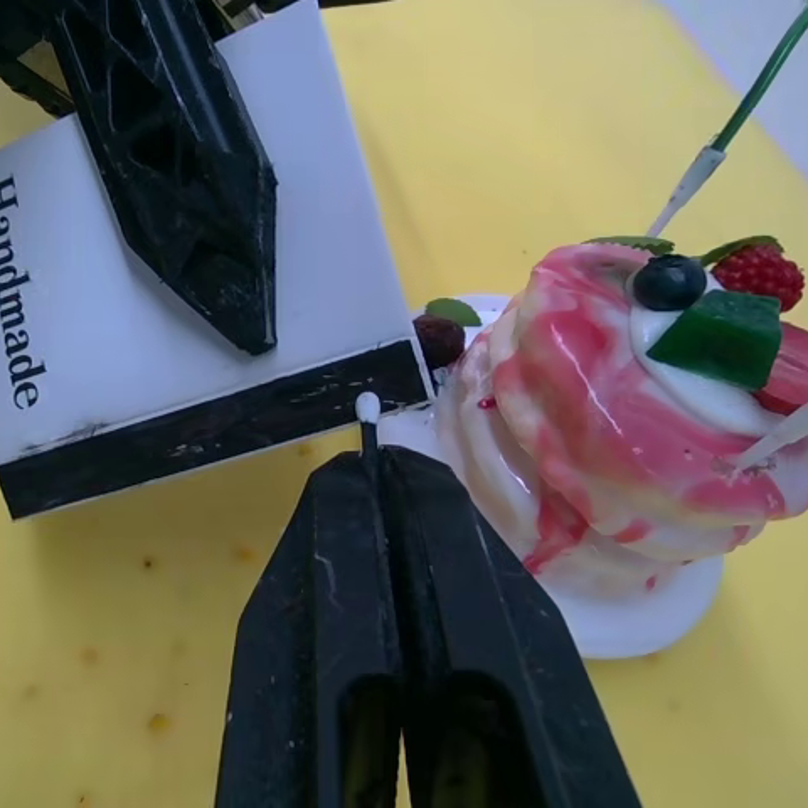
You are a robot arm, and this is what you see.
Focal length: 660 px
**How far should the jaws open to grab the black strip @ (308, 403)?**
Approx. 1.1 centimetres.

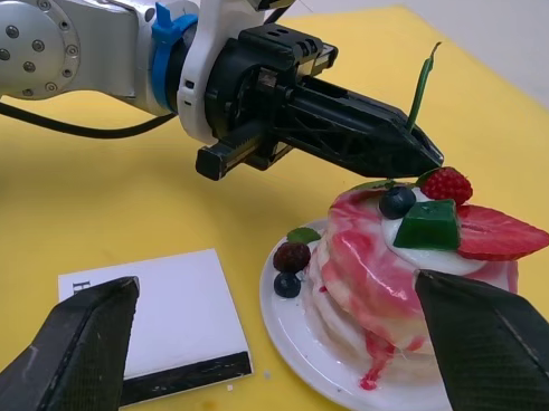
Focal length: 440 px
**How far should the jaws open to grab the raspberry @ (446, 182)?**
Approx. 1.8 centimetres.

